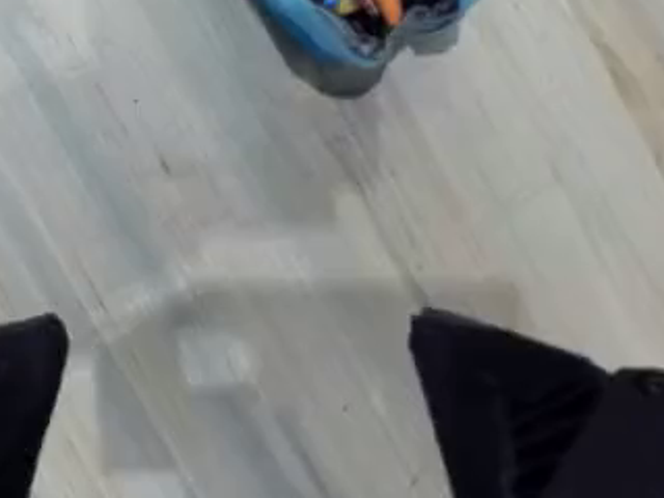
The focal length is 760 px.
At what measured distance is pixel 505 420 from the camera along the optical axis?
13.5 cm

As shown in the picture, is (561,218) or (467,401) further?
(561,218)

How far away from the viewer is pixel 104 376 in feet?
1.21

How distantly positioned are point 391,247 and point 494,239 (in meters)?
0.05

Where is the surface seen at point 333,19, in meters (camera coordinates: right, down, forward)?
(0.000, -0.095, 0.321)

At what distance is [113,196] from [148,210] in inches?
0.75

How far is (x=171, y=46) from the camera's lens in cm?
37.0

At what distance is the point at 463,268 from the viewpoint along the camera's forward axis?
38.9 centimetres

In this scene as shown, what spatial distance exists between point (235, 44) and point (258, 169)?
0.203 feet

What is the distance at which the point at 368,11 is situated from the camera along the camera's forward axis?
0.34 meters

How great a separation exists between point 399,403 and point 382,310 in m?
0.05

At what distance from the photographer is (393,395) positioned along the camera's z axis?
386 mm

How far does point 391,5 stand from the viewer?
336mm

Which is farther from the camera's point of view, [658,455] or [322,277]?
[322,277]

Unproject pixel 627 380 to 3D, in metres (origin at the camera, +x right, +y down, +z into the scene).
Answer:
(0.050, 0.023, 0.137)

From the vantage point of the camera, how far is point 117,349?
1.215 ft

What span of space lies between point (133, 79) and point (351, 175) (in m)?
0.12

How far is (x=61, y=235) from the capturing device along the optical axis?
36.6 cm

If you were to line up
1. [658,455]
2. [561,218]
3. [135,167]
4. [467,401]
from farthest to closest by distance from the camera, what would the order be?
[561,218], [135,167], [467,401], [658,455]

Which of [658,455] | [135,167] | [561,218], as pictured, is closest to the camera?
[658,455]

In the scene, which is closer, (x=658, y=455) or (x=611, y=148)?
(x=658, y=455)

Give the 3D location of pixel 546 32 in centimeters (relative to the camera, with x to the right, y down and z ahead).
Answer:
(10.3, -10.5, 39.1)

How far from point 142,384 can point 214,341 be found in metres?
0.04
